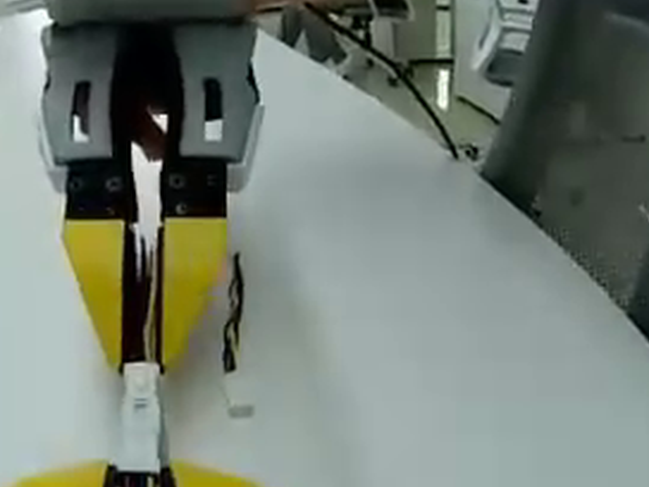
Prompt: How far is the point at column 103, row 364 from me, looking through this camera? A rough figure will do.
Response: 19 centimeters

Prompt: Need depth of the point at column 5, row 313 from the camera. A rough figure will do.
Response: 20 centimeters

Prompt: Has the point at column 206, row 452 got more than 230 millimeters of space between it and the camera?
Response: No

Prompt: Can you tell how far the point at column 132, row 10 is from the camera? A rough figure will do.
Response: 16 centimeters

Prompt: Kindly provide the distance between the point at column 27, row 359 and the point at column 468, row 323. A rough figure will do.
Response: 19 centimeters

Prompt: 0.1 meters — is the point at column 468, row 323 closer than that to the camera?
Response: No

